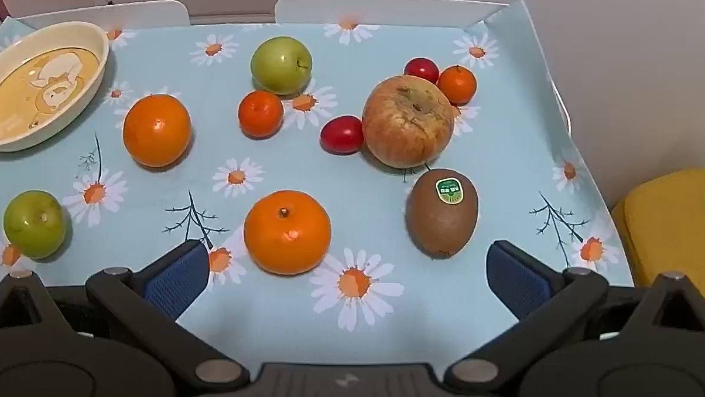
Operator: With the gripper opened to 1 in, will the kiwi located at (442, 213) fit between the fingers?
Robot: no
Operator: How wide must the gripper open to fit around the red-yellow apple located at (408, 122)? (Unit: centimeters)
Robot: 6.9 cm
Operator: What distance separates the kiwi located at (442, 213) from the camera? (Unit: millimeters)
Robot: 287 mm
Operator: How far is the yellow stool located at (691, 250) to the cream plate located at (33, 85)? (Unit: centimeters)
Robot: 110.3 cm
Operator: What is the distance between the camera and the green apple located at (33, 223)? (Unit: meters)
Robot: 0.261 m
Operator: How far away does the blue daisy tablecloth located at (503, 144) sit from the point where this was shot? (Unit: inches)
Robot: 14.7 in
